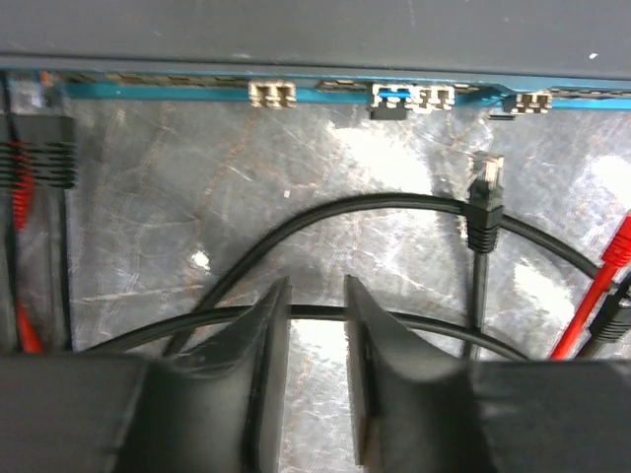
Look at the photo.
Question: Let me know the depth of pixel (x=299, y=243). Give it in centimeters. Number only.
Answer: 16.5

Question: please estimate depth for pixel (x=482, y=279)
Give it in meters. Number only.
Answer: 0.176

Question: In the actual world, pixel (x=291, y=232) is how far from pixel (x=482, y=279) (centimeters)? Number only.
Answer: 9.0

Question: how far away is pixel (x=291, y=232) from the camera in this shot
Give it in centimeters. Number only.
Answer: 16.0

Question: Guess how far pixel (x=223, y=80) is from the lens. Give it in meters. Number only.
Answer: 0.119

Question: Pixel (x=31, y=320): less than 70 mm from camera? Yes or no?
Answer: no

